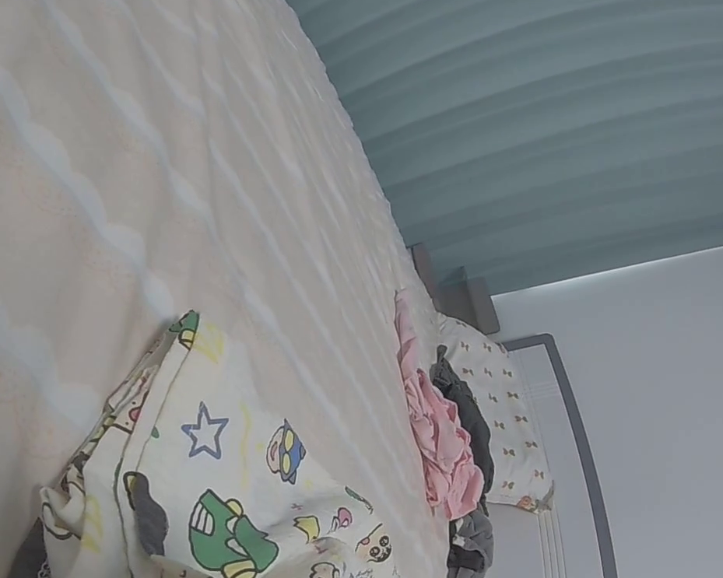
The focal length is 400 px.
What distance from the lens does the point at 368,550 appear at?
1.032 feet

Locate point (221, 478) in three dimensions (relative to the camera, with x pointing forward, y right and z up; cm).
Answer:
(15.8, -6.0, -8.3)

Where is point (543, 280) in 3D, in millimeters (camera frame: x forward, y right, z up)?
(1950, 859, 68)

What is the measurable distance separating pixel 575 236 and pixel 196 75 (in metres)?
1.812

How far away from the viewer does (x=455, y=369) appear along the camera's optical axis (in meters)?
1.306

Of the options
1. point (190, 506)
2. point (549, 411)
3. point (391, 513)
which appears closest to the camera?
point (190, 506)

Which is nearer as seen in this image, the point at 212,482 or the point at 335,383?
the point at 212,482

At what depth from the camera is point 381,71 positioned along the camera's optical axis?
1334 millimetres

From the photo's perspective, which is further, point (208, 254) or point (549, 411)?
point (549, 411)

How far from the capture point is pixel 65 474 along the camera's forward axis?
0.098 metres

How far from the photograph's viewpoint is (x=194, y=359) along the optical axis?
0.155m

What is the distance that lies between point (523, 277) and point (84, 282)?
2.002 m

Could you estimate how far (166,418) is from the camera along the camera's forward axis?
13.6cm

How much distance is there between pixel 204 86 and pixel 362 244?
0.417 metres

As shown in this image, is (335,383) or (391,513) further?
(391,513)

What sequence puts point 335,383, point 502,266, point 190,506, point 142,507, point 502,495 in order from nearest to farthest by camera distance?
1. point 142,507
2. point 190,506
3. point 335,383
4. point 502,495
5. point 502,266

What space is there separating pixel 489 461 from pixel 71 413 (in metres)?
0.926

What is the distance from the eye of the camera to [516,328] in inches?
71.21

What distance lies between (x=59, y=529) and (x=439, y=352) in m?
1.174

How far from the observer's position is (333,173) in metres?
0.685

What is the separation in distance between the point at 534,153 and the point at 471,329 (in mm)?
694

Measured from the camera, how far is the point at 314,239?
1.496ft

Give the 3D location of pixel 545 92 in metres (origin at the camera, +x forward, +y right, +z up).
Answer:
(1.381, 0.644, 0.686)
